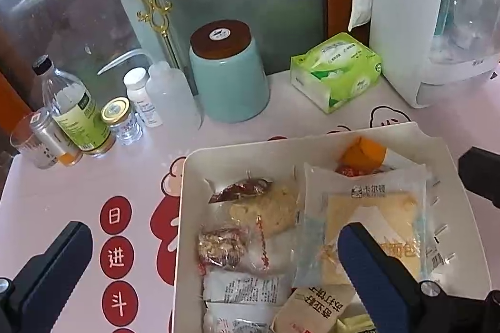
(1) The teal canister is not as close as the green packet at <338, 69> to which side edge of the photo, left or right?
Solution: Right
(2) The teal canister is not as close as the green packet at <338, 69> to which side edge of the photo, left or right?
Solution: Right
